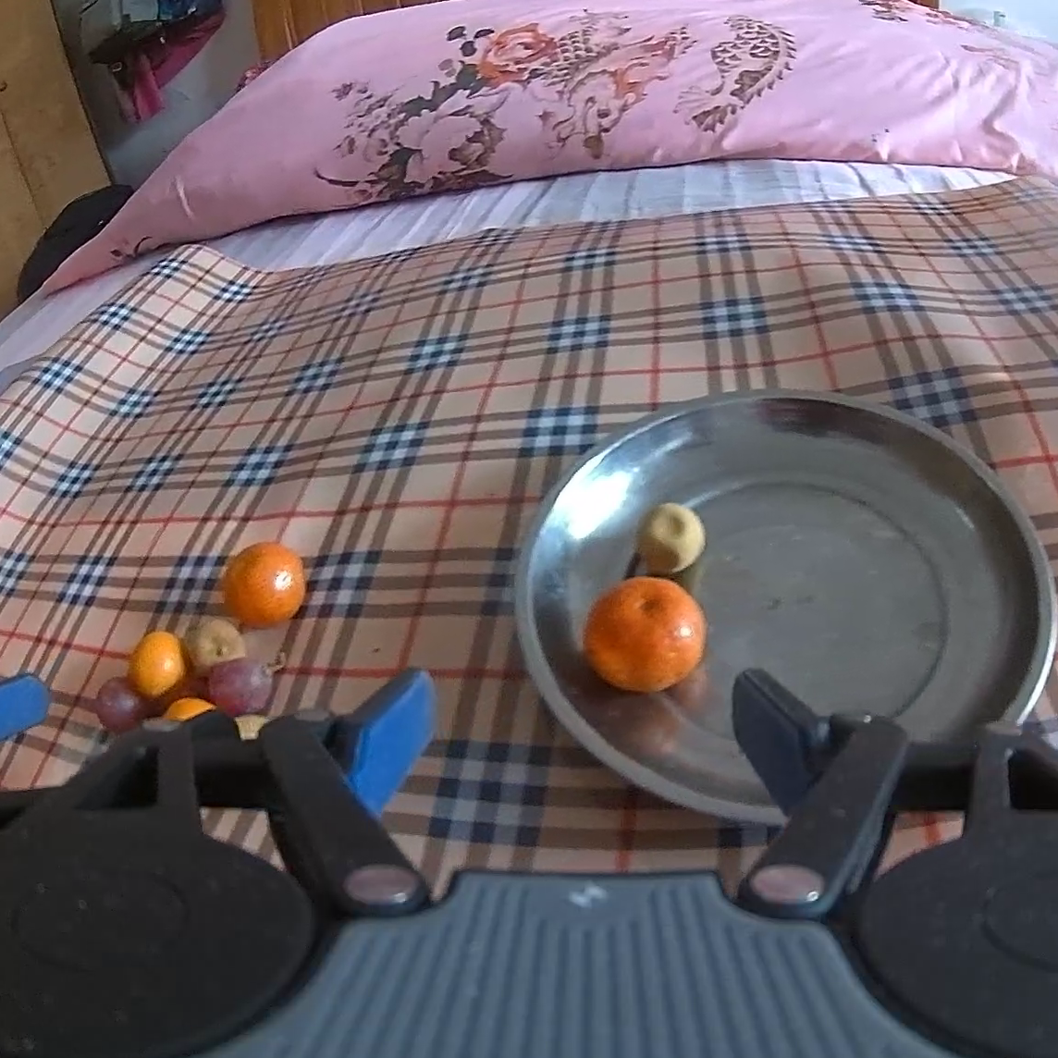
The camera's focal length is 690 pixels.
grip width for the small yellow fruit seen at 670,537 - 3cm
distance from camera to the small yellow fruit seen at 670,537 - 28cm
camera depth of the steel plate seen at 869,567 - 28cm
